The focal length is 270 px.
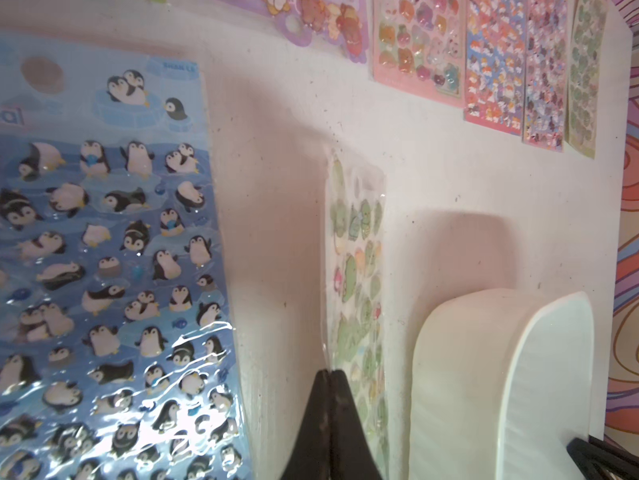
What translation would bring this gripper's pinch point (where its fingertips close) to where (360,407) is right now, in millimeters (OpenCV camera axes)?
(21, 40, 58)

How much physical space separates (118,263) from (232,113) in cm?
7.6

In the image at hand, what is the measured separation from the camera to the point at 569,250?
0.341 metres

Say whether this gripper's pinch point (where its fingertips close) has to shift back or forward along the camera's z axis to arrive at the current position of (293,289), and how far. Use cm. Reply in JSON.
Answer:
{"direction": "forward", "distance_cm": 5.0}

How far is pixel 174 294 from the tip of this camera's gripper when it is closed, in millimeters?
73

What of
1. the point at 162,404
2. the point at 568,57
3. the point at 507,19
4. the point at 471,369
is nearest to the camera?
the point at 162,404

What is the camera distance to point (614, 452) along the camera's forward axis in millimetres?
210

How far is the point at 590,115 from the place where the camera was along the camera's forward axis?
348 millimetres

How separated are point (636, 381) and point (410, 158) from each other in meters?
0.669

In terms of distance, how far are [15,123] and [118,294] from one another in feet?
0.204

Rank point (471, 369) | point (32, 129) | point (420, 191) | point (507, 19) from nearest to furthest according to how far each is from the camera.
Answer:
point (32, 129) < point (471, 369) < point (420, 191) < point (507, 19)

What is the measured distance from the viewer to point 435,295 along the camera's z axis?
207 mm

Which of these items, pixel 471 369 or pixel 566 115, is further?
pixel 566 115

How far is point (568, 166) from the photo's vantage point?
32.3cm

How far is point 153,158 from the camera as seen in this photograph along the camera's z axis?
110 mm

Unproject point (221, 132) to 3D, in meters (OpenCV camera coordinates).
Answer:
(-0.044, -0.045, 0.122)

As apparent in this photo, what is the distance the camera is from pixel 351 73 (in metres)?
0.155

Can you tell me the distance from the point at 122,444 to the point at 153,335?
0.134 feet

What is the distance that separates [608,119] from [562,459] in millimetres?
448

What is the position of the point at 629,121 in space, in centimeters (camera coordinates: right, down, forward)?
(58.7, -21.0, 48.8)

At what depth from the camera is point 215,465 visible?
0.429 ft

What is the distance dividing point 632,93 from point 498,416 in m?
0.698

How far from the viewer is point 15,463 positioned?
0.096 metres

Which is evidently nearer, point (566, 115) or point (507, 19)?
point (507, 19)

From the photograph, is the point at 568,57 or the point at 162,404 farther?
the point at 568,57

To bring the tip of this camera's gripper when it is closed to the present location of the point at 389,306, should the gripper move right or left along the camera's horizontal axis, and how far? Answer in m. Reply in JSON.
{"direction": "right", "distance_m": 0.045}

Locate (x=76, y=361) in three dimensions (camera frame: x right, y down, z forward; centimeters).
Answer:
(-9.0, 4.2, 10.3)
